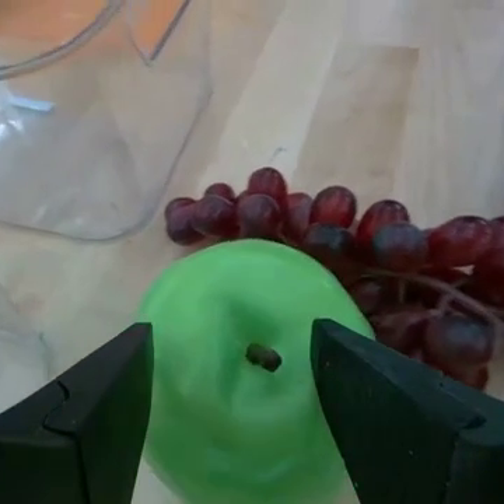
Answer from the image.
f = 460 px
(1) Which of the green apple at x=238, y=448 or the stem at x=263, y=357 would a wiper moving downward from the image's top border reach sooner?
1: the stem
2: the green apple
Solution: 1
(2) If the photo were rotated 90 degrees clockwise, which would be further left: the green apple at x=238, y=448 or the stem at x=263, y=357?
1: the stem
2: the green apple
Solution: 2
